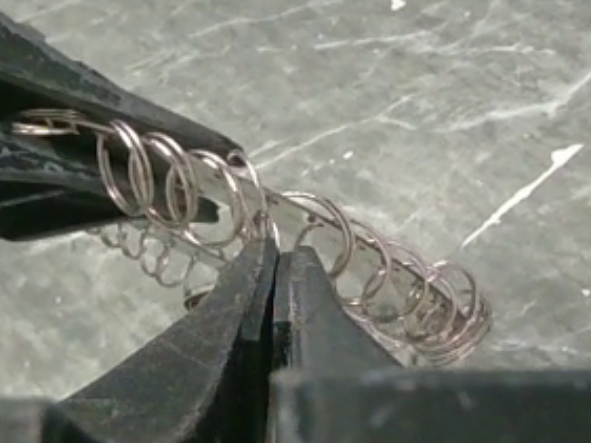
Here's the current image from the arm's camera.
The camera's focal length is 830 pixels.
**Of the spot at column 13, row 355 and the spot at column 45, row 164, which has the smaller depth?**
The spot at column 45, row 164

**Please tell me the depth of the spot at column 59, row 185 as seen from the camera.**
Around 21.4 cm

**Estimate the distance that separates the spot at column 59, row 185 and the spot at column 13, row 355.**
Around 35.1 cm

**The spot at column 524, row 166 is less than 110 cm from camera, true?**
Yes

